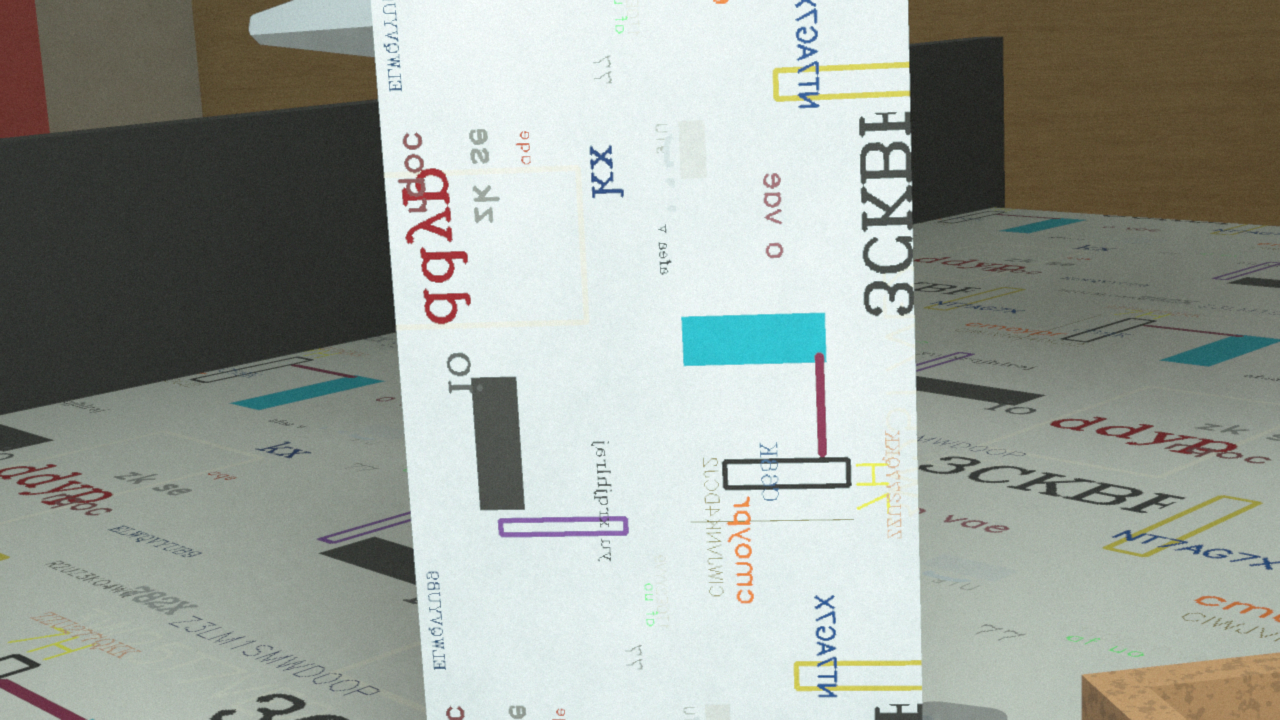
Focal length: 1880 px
In this photo, does pixel column 105, row 509 lie less than 1.1 m from the point the shot was taken from? (Y/N)
Answer: Y
Which is the far one, pixel column 792, row 454 or pixel column 186, row 532?
Answer: pixel column 186, row 532
From this vantage point, how far off is pixel column 510, row 257? Measure in m. No need to be exact.
Answer: 0.26
How far does the camera sit from pixel column 644, row 565? Measure in m. No need to be exact.
Answer: 0.27
Give the depth of pixel column 819, row 692 relative to the camera. Measure in m. No need to be exact.
Answer: 0.27
Checking: how far is pixel column 498, row 175 from pixel column 105, row 509? Measure in m. No need to be exact.
Answer: 0.38
Tell me if pixel column 498, row 175 is beyond 0.54 m from the camera. (Y/N)
Answer: N
